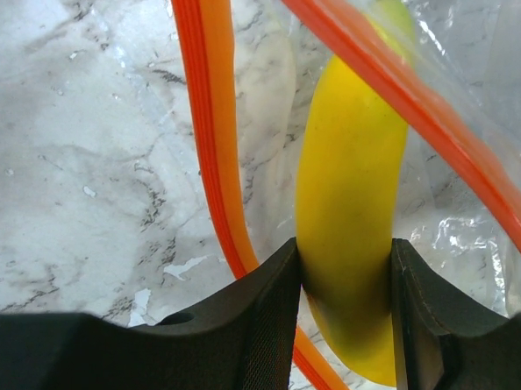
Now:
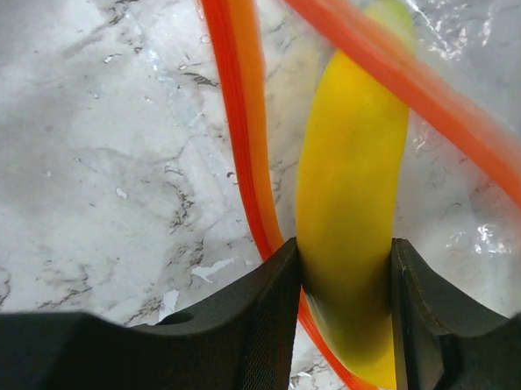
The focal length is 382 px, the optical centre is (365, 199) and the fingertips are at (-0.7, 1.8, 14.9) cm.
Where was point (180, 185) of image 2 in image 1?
[150, 183]
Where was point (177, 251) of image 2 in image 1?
[149, 250]
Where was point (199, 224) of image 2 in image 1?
[171, 222]
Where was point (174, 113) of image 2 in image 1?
[144, 111]
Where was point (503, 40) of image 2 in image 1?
[468, 41]
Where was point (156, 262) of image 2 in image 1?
[127, 261]
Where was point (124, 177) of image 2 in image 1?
[92, 175]
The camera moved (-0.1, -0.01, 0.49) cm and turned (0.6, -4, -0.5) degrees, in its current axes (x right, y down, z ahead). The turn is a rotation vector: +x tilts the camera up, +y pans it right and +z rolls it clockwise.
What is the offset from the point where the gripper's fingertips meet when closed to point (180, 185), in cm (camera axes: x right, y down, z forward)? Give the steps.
Same point in image 1: (150, 183)
Lens distortion: small
Corrected for the turn = (150, 183) rotated by (-0.6, 4, 0.5) degrees = (184, 186)
Parallax in x = 184 - 180 = 4 px, too small to triangulate
Depth by eye: about 14.1 cm
Right of the camera = (x - centre x) * depth / focal length = (180 - 365) * 14.1 / 382 = -6.8 cm
Down from the camera = (y - centre y) * depth / focal length = (185 - 199) * 14.1 / 382 = -0.5 cm
Offset = (right, down, depth) - fingertips = (-6.8, -0.5, 14.1) - (-0.7, 1.8, 14.9) = (-6.1, -2.3, -0.8) cm
Between the fingers? no
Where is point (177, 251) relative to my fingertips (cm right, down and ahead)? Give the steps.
Same point in image 1: (149, 250)
Lens distortion: small
Corrected for the turn = (149, 250) rotated by (-0.6, 4, 0.5) degrees = (182, 250)
Parallax in x = 182 - 177 = 5 px, too small to triangulate
Depth by eye: about 15.2 cm
Right of the camera = (x - centre x) * depth / focal length = (177 - 365) * 15.2 / 382 = -7.5 cm
Down from the camera = (y - centre y) * depth / focal length = (251 - 199) * 15.2 / 382 = 2.1 cm
Offset = (right, down, depth) - fingertips = (-7.5, 2.1, 15.2) - (-0.7, 1.8, 14.9) = (-6.8, 0.3, 0.3) cm
Between the fingers? no
